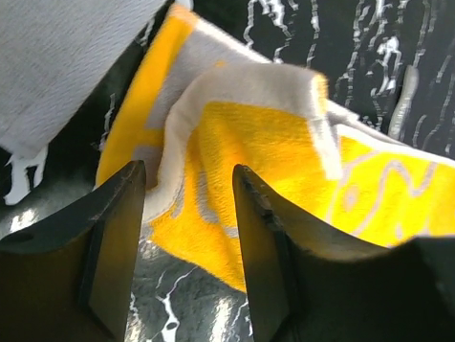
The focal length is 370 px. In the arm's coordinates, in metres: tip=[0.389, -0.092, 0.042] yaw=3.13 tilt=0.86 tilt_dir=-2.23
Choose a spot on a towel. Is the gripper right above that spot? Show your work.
Towel: at (207, 106)
Spot straight below the gripper: (170, 166)
Offset right in the image ≈ 0.010 m
Offset up in the image ≈ 0.026 m
Image right, in the arm's axes = (cos(yaw), sin(yaw)) = (cos(3.13), sin(3.13)) = (-1.000, 0.012)
Image up, in the arm's axes = (-sin(yaw), cos(yaw)) = (-0.012, -1.000)
Move = offset right · image right + offset up · image up = 0.010 · (-1.000, 0.012) + 0.026 · (-0.012, -1.000) = (-0.010, -0.026) m
New position = tip + move = (0.389, -0.092) + (-0.010, -0.026) = (0.379, -0.118) m
Distance to move = √((-0.010)² + (-0.026)²) = 0.028 m
Lined up (within 0.02 m)? 0.028 ≥ 0.02, so no
